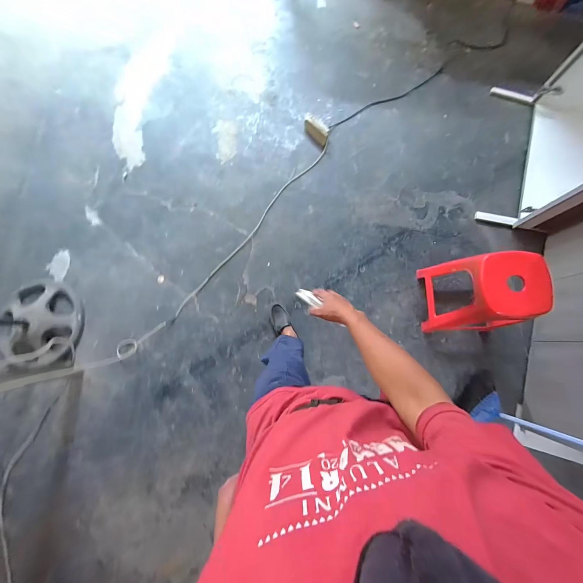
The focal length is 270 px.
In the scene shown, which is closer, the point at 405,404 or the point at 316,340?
the point at 405,404

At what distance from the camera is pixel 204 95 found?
1623 millimetres

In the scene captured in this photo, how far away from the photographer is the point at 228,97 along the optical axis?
65.30 inches

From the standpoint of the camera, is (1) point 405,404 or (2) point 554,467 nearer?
(1) point 405,404

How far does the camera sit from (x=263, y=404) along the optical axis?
0.587m

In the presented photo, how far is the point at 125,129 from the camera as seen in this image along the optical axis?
1615 millimetres

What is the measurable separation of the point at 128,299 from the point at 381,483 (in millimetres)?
1594

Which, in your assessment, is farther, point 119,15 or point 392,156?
point 119,15

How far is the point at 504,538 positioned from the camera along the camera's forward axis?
18.5 cm

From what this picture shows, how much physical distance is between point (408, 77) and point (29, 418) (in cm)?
298.5

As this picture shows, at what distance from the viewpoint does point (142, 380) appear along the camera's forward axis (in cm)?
139.6

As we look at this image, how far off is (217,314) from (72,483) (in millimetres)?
1107

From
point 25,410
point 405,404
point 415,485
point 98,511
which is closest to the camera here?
point 415,485

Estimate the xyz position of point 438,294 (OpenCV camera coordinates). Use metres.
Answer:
(0.789, 0.016, 1.424)

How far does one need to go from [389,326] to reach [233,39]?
2.147 metres

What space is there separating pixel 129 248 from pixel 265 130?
42.02 inches

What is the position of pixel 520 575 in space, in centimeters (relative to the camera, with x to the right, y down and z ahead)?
(14.4, 17.8, 16.7)

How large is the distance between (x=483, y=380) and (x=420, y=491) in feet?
4.374

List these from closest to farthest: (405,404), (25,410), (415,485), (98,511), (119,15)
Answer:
(415,485) → (405,404) → (98,511) → (25,410) → (119,15)

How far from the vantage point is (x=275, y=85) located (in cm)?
169.1

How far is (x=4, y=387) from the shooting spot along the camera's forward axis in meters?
1.257

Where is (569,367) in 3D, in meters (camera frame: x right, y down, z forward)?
(1.063, 0.290, 1.018)

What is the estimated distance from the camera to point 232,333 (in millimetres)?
1427
